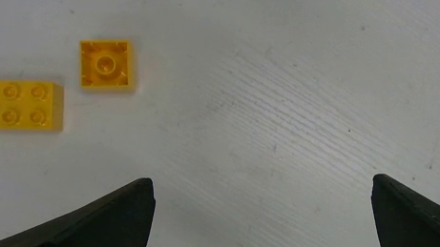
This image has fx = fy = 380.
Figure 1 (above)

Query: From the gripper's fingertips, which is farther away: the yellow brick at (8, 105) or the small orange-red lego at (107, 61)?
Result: yellow brick
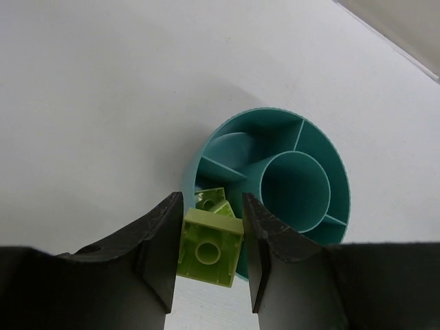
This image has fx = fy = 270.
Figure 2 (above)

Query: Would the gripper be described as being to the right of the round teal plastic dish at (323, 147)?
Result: No.
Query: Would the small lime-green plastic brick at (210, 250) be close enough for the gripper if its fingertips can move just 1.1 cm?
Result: No.
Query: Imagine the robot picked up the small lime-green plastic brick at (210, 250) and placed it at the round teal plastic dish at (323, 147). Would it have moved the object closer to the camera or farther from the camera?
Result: farther
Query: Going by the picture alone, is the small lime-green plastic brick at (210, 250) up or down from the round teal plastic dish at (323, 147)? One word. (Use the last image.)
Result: down
